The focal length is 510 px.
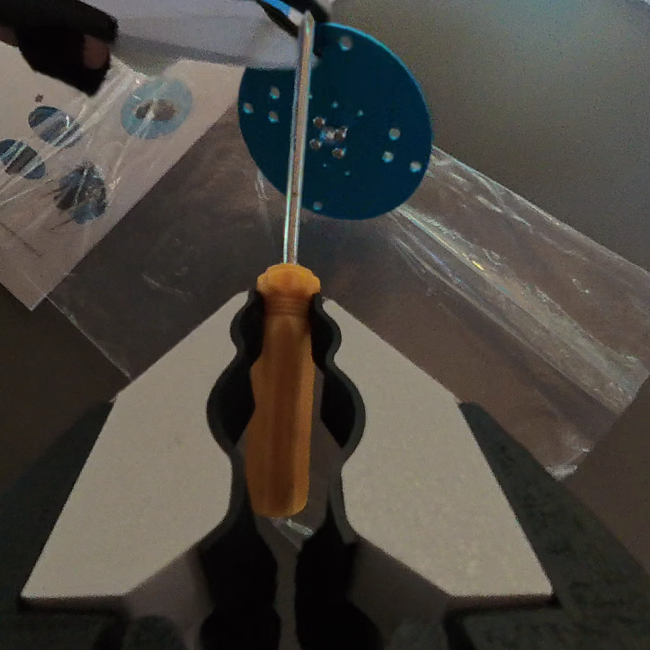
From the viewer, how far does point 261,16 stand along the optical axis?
164 mm

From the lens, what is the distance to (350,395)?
9.8 centimetres

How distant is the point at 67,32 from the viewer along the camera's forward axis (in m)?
0.163

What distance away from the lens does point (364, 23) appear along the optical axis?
0.936 feet

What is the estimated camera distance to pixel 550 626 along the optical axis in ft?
0.197

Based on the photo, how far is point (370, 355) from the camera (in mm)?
109

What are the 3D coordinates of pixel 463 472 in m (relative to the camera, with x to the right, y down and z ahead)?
(0.022, 0.024, 0.081)

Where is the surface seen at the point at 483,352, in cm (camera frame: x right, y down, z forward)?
(6.3, 1.2, 21.1)

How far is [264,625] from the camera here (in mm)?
180

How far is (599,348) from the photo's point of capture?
0.206 metres

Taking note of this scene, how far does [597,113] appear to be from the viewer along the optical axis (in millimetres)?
247
